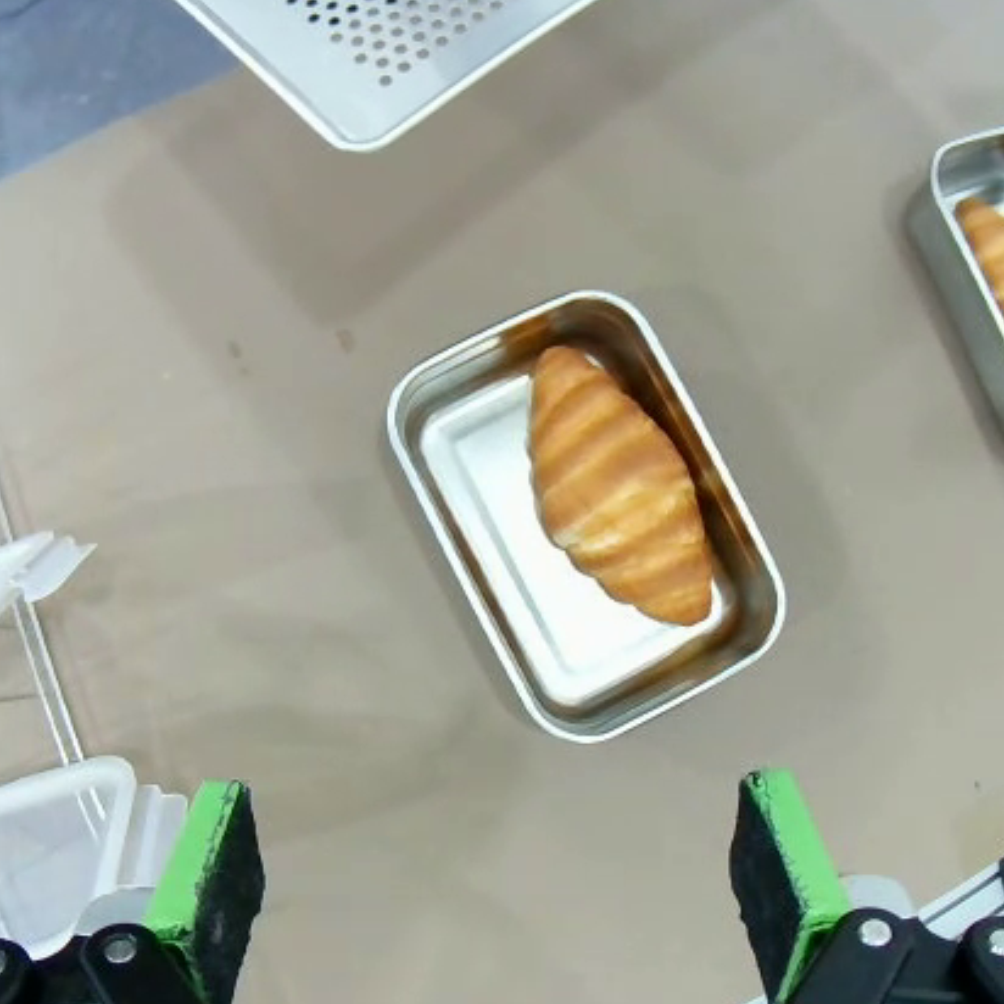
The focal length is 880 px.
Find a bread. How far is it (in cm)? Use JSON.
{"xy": [610, 476], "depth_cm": 39.0}
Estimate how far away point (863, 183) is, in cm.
44.8
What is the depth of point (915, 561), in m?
0.432
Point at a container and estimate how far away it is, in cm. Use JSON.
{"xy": [595, 666], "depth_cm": 42.7}
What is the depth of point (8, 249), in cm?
44.7
